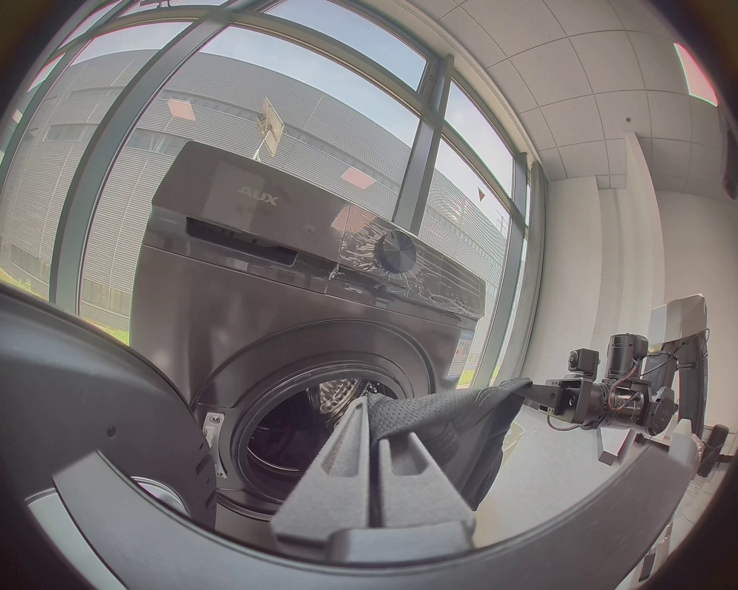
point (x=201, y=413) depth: 17.7 centimeters
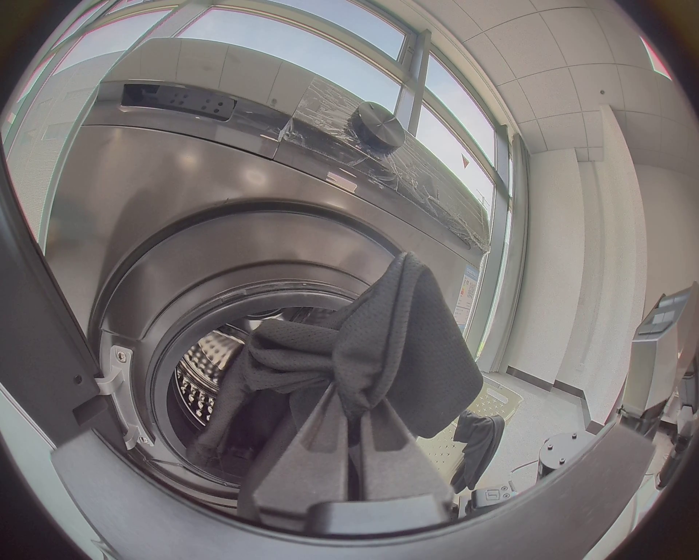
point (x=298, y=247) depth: 16.1 centimeters
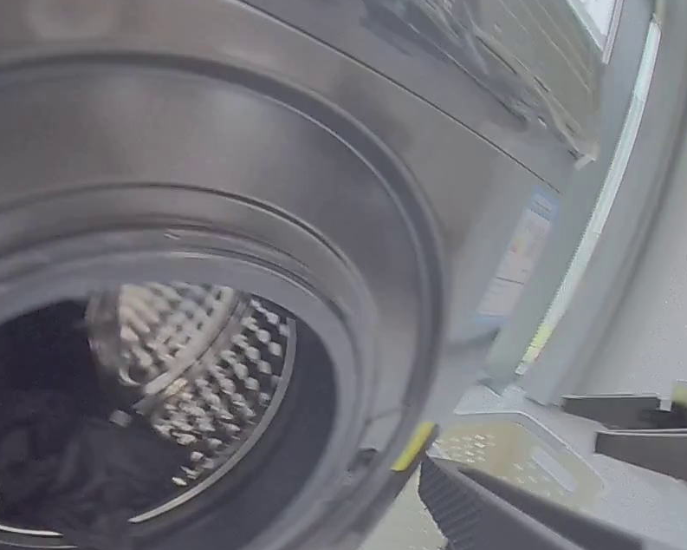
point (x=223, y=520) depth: 35.2 centimeters
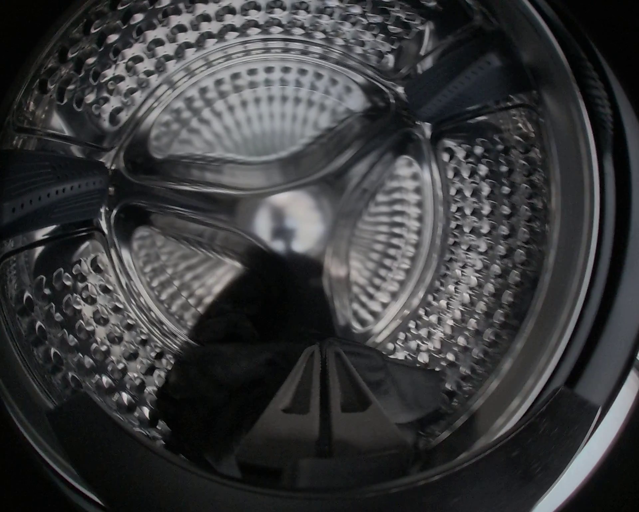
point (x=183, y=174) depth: 14.8 centimeters
